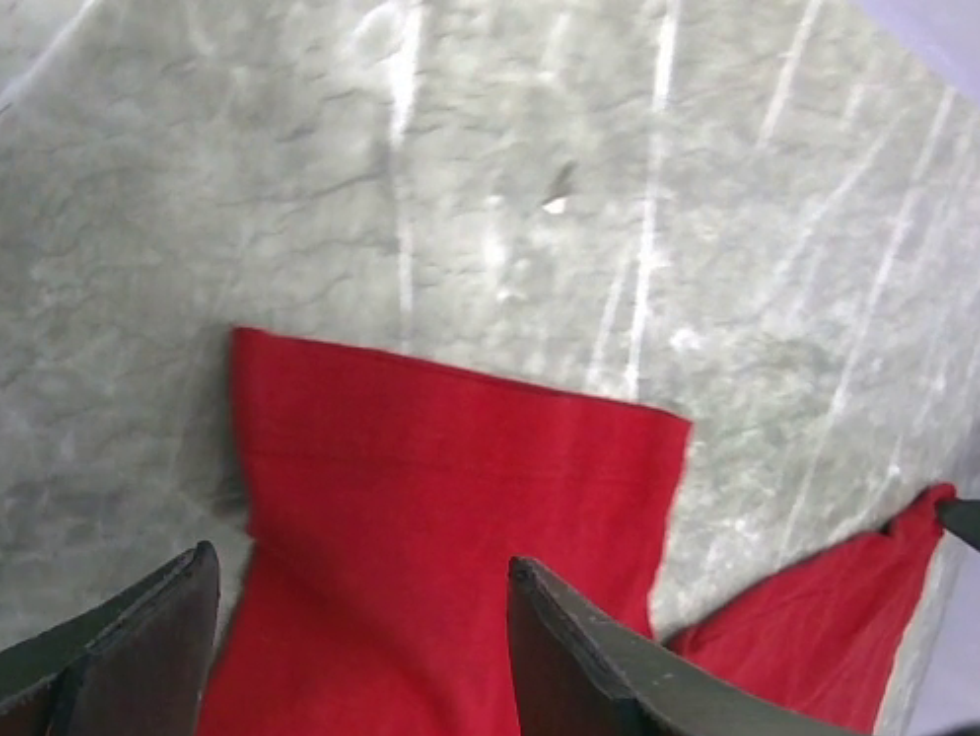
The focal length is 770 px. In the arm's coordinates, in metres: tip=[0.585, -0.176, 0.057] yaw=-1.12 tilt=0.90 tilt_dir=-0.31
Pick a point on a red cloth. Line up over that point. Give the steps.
Red cloth: pixel (809, 640)
Where the gripper would land: (264, 522)
Error right in the image: about 0.341 m
Error up in the image: about -0.144 m
Image right, in the arm's axes = (cos(yaw), sin(yaw)) = (cos(-1.12), sin(-1.12)) = (0.436, -0.900)
Image up, in the arm's axes = (-sin(yaw), cos(yaw)) = (0.900, 0.436)
Move = error right * image right + error up * image up = 0.341 * (0.436, -0.900) + (-0.144) * (0.900, 0.436) = (0.019, -0.370) m
Target = tip + move = (0.585, -0.176) + (0.019, -0.370) = (0.604, -0.546) m
Distance to move = sqrt(0.019^2 + (-0.370)^2) = 0.370 m
Lined up before the move (within 0.02 m)? 0.370 >= 0.02, so no
